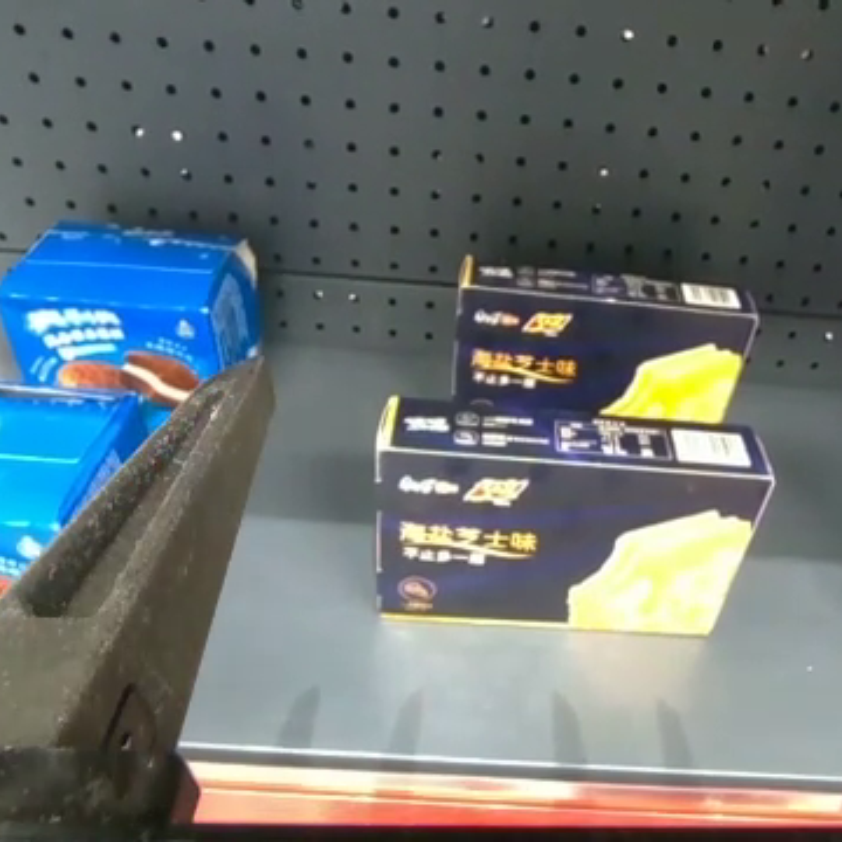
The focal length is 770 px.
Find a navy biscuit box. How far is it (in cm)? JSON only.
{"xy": [567, 518], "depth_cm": 31.8}
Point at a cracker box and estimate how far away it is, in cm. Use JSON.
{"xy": [625, 347], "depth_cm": 41.5}
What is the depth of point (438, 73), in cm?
45.4
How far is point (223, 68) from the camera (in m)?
0.45
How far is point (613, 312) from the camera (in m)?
0.41
